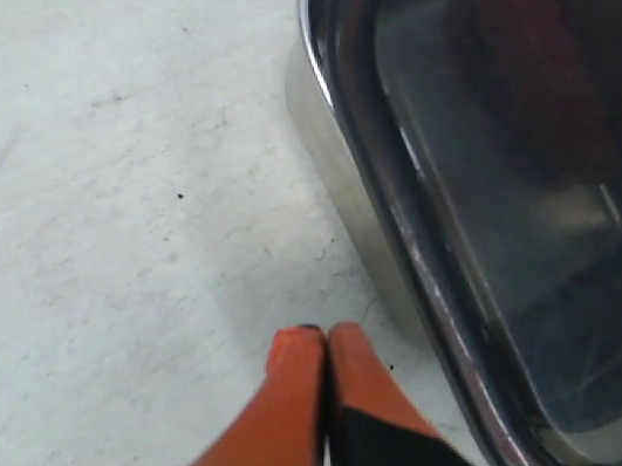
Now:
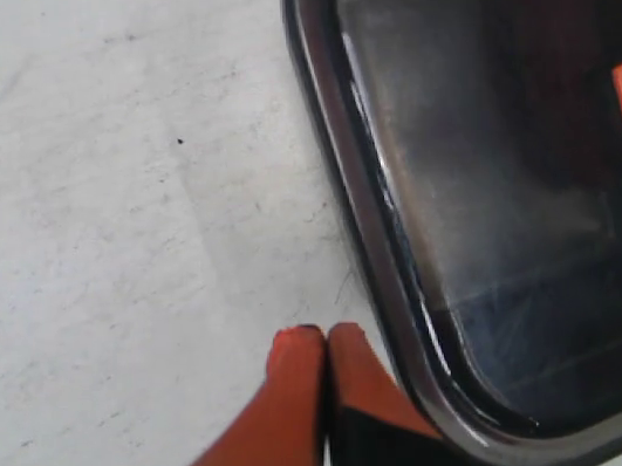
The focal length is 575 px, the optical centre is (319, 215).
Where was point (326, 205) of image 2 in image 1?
[334, 240]
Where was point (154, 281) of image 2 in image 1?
[171, 345]
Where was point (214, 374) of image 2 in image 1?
hidden
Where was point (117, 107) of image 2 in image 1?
[112, 169]
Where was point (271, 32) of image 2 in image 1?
[256, 77]
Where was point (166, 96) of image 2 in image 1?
[161, 152]
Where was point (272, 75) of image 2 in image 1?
[263, 118]
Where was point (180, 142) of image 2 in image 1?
[181, 196]
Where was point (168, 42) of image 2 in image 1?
[156, 99]
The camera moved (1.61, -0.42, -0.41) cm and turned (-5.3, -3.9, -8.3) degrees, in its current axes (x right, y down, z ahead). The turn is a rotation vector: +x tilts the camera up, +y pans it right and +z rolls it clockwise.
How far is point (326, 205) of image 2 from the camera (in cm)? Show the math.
Same point in image 1: (334, 240)
Lens distortion: small
Corrected for the turn = (334, 240) rotated by (5.3, 3.9, 8.3) degrees = (373, 192)
Disparity in x = 373 - 326 = 47 px
Pixels from centre = 373 - 319 = 54 px
Depth = (focal length · move right - pixels from centre · move ahead) / disparity = (575 · 1.61 - 54 · (-0.41)) / 47 = (925.75 - (-22.14)) / 47 = 947.89 / 47 = 20.2 cm
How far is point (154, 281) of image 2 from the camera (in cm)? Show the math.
Same point in image 1: (171, 345)
Lens distortion: small
Corrected for the turn = (171, 345) rotated by (5.3, 3.9, 8.3) degrees = (201, 270)
Disparity in x = 201 - 154 = 47 px
Pixels from centre = 201 - 319 = -118 px
Depth = (focal length · move right - pixels from centre · move ahead) / disparity = (575 · 1.61 - (-118) · (-0.41)) / 47 = (925.75 - 48.38) / 47 = 877.37 / 47 = 18.7 cm
